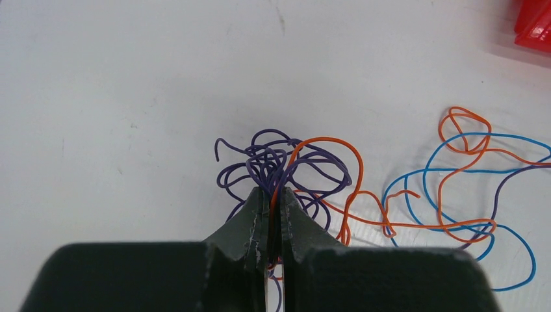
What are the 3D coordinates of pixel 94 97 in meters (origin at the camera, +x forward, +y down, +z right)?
(0.246, -0.054, -0.163)

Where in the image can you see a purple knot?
(276, 159)

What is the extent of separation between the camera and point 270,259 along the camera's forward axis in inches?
3.72

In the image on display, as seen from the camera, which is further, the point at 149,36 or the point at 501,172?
the point at 149,36

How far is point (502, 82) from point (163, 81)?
0.279 meters

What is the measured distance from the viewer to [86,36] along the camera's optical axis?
0.828 feet

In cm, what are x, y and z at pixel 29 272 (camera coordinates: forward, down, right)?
(23.5, 9.5, -21.1)

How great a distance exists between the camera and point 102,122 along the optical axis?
0.243m

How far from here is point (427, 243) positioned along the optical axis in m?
0.214

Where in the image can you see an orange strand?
(351, 148)

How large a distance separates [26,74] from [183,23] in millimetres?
151

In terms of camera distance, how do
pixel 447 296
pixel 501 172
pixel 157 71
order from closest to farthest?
1. pixel 447 296
2. pixel 501 172
3. pixel 157 71

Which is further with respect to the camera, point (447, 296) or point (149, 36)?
point (149, 36)

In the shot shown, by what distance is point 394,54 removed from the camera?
0.755ft

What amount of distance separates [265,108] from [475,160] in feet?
0.559

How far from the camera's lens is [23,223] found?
0.786ft

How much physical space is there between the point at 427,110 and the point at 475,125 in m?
0.039

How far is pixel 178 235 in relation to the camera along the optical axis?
0.751 feet

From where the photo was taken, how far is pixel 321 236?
83mm
